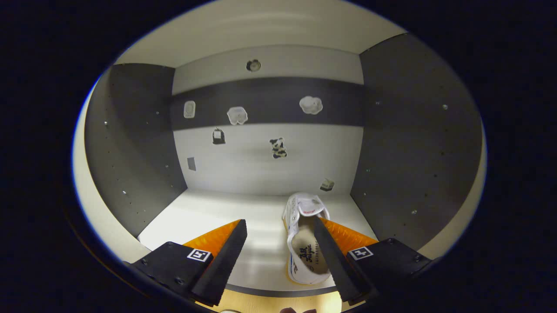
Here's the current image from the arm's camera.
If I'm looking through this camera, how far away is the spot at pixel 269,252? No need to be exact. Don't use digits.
Seven inches.
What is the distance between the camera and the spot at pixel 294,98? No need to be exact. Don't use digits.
Eleven inches.
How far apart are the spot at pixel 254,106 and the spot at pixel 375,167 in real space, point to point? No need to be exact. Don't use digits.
Eleven inches.
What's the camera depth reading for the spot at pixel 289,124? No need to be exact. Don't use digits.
Twelve inches.
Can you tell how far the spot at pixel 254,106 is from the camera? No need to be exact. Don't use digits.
Eleven inches.
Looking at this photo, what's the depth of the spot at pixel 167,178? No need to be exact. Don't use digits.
Eleven inches.
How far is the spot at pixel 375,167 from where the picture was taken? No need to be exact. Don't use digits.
Nine inches.
